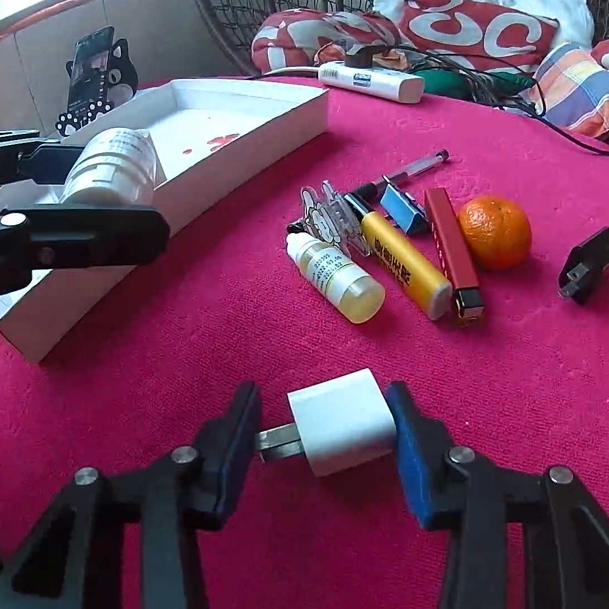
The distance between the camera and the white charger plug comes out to 4in.
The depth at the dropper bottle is 6in.
